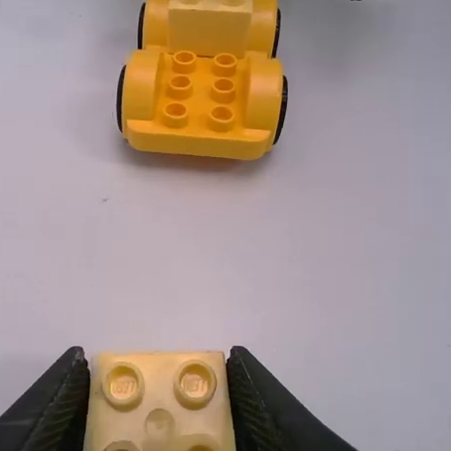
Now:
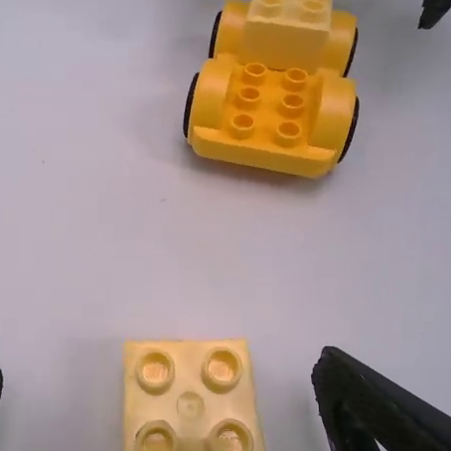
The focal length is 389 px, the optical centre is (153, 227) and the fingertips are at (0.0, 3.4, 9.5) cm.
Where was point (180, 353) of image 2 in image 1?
[151, 366]
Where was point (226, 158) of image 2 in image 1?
[164, 149]
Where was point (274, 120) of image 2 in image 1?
[207, 106]
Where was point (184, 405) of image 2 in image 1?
[153, 425]
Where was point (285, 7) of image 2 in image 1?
out of view
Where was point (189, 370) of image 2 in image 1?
[160, 385]
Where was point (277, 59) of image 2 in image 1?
[205, 45]
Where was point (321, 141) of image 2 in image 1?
[255, 122]
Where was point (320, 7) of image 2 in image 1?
out of view
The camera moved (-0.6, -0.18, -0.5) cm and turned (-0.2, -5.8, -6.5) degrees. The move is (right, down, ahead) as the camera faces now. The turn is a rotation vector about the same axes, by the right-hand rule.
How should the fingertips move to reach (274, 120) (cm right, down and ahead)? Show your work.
Match in image 1: (207, 106)
Lens distortion: small
With the camera's turn undone = (207, 106) rotated by (0.2, 5.8, 6.5) degrees = (262, 111)
Disparity in x = 262 - 274 = -12 px
Pixels from centre = 262 - 153 = 109 px
Depth = (focal length · move right - pixels from centre · move ahead) / disparity = (389 · (-0.6) - 109 · (-0.5)) / (-12) = (-233.4 - (-54.5)) / (-12) = -178.9 / (-12) = 14.9 cm
Right of the camera = (x - centre x) · depth / focal length = (274 - 153) · 14.9 / 389 = 4.6 cm
Down from the camera = (y - centre y) · depth / focal length = (120 - 227) · 14.9 / 389 = -4.1 cm
From the fingertips = (right, down, depth) - fingertips = (4.6, -4.1, 14.9) - (0.0, 3.4, 9.5) = (4.6, -7.5, 5.4) cm
Between the fingers? no
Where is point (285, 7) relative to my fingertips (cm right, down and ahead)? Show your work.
Match in image 1: out of view, so can't triangulate
Depth ≈ 15.1 cm
Right of the camera = (x - centre x) · depth / focal length = (285 - 153) · 15.1 / 389 = 5.1 cm
Down from the camera = (y - centre y) · depth / focal length = (7 - 227) · 15.1 / 389 = -8.5 cm
From the fingertips = (right, down, depth) - fingertips = (5.1, -8.5, 15.1) - (0.0, 3.4, 9.5) = (5.1, -11.9, 5.6) cm
Between the fingers? no
